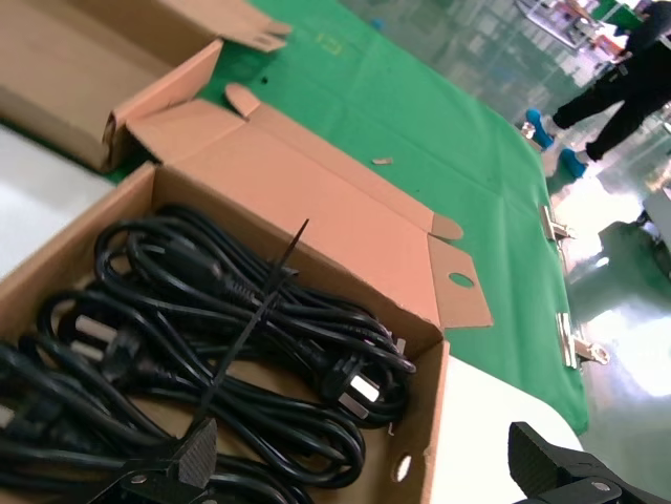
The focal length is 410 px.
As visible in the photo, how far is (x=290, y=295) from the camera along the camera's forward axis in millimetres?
288

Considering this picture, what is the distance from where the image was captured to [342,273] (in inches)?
11.94

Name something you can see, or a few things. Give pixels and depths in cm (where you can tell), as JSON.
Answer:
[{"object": "cords", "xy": [210, 315]}, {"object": "box wall", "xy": [430, 415], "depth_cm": 26.5}]

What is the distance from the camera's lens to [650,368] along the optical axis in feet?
7.24

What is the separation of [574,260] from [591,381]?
0.83 m

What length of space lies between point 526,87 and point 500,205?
3.90 meters

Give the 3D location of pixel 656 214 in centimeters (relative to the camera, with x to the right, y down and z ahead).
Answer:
(237.4, -29.7, 302.2)

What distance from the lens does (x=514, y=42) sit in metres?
4.53

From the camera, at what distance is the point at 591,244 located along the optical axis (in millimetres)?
2715

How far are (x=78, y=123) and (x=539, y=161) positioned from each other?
72.9 cm

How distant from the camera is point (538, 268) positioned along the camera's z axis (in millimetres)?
548

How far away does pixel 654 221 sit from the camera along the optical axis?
9.863 ft

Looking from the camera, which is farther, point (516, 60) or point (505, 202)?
point (516, 60)

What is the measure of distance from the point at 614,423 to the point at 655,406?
0.42 m

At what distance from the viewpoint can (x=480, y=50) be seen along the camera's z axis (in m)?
3.77

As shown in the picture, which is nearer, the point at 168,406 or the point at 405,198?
the point at 168,406

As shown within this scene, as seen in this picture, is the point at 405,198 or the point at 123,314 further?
the point at 405,198

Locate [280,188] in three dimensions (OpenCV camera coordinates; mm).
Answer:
(-49, -56, 351)
